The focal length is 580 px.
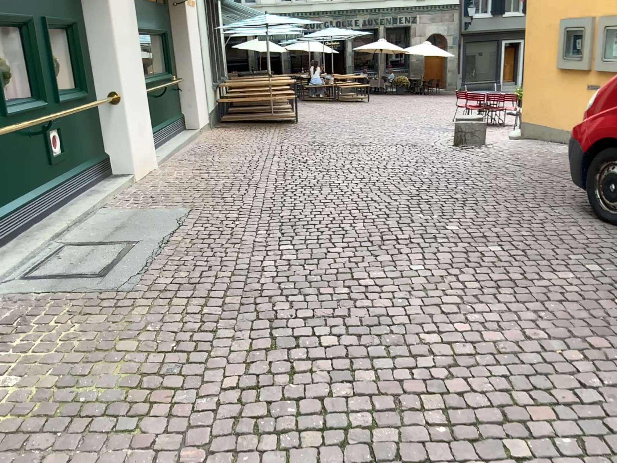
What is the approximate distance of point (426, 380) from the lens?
263 centimetres

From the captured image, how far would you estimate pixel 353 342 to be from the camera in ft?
9.82

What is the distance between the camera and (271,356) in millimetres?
2900

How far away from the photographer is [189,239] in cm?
466

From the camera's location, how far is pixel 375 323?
3.19m

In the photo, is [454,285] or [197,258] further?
[197,258]

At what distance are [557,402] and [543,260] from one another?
173 cm

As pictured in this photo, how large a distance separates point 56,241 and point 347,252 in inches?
92.3

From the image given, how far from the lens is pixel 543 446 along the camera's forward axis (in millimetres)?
2190

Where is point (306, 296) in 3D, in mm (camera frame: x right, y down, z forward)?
(-9, 397, 3568)

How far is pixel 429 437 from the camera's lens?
225 centimetres

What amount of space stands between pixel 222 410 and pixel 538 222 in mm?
3353

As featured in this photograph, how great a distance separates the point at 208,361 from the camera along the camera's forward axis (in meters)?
2.87

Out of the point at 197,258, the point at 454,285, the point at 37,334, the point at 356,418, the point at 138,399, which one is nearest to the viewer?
the point at 356,418

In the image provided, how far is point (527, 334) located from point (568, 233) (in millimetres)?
1850

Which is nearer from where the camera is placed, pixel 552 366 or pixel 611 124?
pixel 552 366

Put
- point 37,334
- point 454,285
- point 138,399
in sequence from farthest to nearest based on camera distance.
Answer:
point 454,285 → point 37,334 → point 138,399

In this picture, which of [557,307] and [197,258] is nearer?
[557,307]

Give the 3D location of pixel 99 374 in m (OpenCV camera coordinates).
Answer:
(-0.99, 0.68, 2.76)

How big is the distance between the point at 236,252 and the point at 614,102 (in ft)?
10.4

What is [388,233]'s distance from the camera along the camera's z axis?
4654mm

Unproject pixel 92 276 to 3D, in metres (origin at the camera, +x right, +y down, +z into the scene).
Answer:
(-1.47, 0.31, 3.92)

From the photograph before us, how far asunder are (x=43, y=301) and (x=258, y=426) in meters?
1.88
